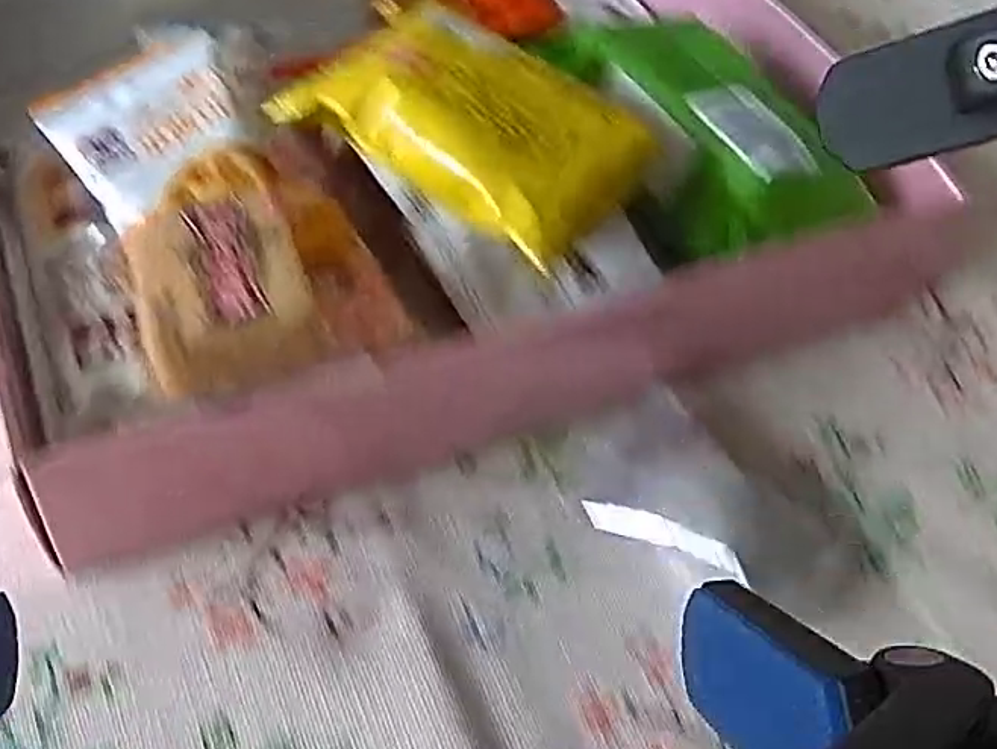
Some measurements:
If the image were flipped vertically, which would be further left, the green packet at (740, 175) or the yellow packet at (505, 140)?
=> the yellow packet
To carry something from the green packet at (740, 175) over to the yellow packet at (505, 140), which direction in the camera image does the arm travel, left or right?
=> left
